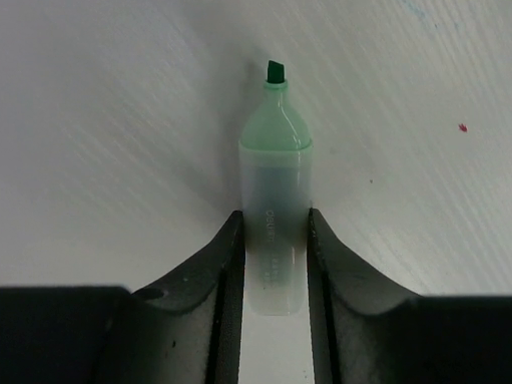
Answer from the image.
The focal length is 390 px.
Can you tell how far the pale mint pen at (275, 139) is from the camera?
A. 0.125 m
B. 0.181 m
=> A
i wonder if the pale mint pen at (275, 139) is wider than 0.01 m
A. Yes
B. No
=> A
